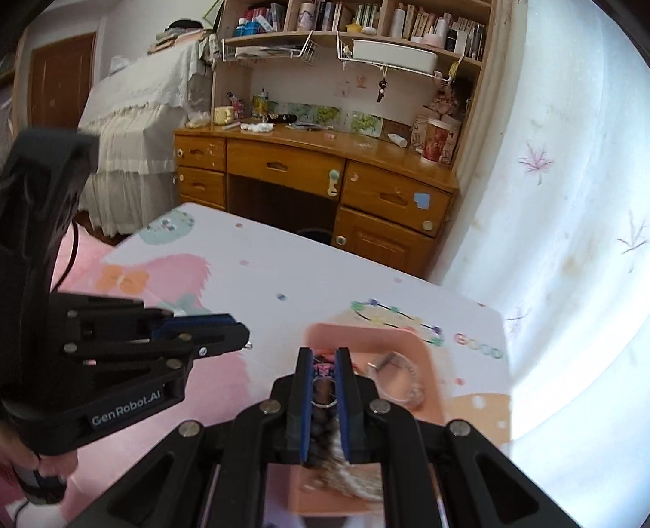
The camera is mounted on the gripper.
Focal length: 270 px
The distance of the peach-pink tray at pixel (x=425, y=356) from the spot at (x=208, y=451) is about 23.1 centimetres.
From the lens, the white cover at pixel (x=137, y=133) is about 91.8 centimetres away.
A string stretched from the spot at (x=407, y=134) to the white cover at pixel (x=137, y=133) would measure 129.4 centimetres.
